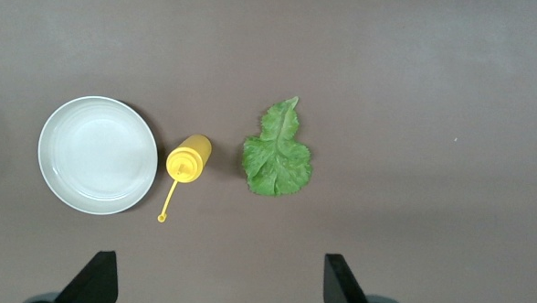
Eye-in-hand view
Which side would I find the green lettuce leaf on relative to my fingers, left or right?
Right
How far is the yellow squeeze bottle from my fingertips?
Roughly 29.4 centimetres
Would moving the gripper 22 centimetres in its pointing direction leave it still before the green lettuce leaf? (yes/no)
Yes
